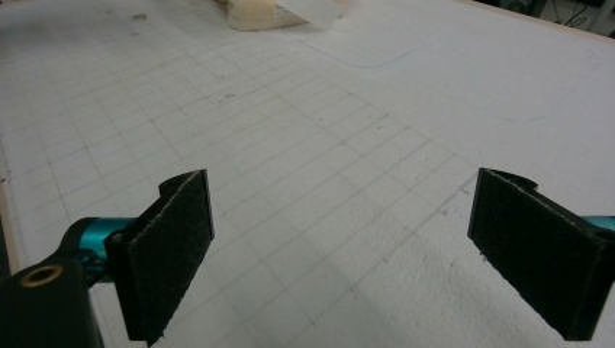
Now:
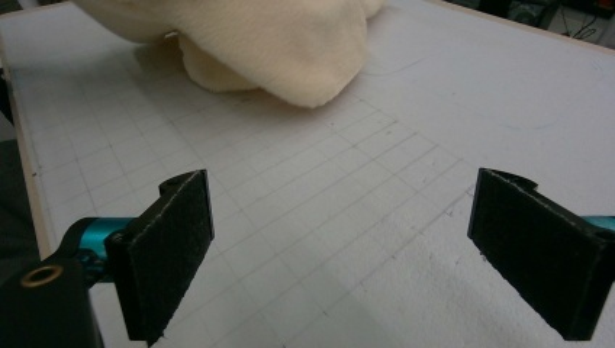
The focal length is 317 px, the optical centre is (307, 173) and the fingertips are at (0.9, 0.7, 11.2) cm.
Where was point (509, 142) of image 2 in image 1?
[504, 135]
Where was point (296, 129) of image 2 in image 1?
[282, 126]
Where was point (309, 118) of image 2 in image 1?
[296, 114]
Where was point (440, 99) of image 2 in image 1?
[432, 91]
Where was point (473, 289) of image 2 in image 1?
[469, 292]
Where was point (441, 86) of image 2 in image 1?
[433, 77]
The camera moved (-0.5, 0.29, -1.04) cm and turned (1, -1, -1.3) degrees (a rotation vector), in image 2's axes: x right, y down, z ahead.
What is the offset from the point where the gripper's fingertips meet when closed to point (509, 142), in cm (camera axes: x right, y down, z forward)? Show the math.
Same point in image 1: (504, 135)
Lens distortion: small
Without the rotation = (504, 135) rotated by (-1, 1, 1.3) degrees = (512, 145)
Parallax in x = 512 − 509 = 3 px, too small to triangulate
Depth by eye ≈ 23.2 cm
Right of the camera ≈ 15.0 cm
Down from the camera ≈ -2.3 cm
Offset = (right, down, depth) − fingertips = (15.0, -2.3, 23.2) − (0.9, 0.7, 11.2) = (14.1, -3.0, 12.0) cm
Is that point where the fingertips would close? no
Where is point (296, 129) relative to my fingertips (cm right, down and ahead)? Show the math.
Same point in image 1: (282, 126)
Lens distortion: small
Without the rotation = (282, 126) rotated by (-1, 1, 1.3) degrees = (289, 131)
Parallax in x = 289 − 296 = -7 px, too small to triangulate
Depth by eye ≈ 24.5 cm
Right of the camera = (x − centre x) × depth / focal length = (296 − 307) × 24.5 / 317 = -0.9 cm
Down from the camera = (y − centre y) × depth / focal length = (129 − 173) × 24.5 / 317 = -3.4 cm
Offset = (right, down, depth) − fingertips = (-0.9, -3.4, 24.5) − (0.9, 0.7, 11.2) = (-1.8, -4.1, 13.3) cm
Is that point where the fingertips would close? no
